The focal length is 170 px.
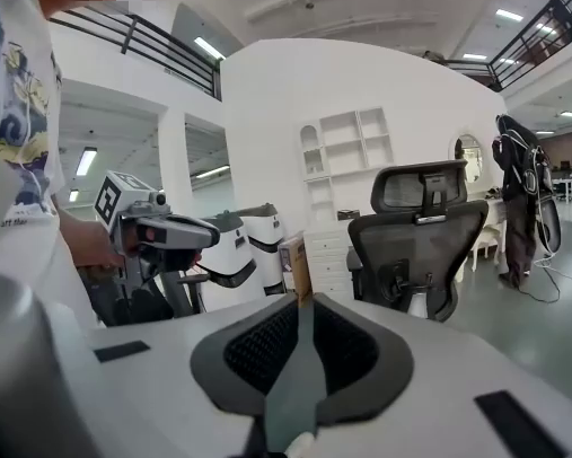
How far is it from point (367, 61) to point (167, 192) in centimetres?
279.3

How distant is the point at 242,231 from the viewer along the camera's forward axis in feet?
4.433

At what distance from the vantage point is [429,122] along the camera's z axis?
1297 millimetres

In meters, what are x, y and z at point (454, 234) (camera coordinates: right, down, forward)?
(0.593, 0.033, 0.441)

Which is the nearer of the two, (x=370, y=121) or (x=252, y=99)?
(x=370, y=121)

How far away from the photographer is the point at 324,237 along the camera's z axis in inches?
57.87

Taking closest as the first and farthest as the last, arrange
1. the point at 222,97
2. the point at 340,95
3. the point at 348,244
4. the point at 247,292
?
the point at 247,292, the point at 348,244, the point at 340,95, the point at 222,97

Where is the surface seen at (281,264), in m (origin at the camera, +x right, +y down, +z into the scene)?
(-0.045, 0.340, 1.621)

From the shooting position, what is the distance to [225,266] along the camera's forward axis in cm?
109.2

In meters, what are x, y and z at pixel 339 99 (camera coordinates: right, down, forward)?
(0.601, -1.521, 1.609)

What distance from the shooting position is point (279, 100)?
6.174ft

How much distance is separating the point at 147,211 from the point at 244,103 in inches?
103.57

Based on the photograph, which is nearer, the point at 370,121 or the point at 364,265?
the point at 364,265

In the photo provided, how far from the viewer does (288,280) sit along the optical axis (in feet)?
5.338

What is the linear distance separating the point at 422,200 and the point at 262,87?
2549 mm

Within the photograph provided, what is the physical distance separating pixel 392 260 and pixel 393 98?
1.953 meters

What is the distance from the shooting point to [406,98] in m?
1.320

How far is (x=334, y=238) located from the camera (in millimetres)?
1438

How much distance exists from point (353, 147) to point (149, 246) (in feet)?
6.638

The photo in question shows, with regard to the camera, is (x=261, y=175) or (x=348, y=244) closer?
(x=348, y=244)

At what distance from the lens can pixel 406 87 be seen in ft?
4.193

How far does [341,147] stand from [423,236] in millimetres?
1540

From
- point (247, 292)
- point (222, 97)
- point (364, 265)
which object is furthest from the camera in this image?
point (222, 97)
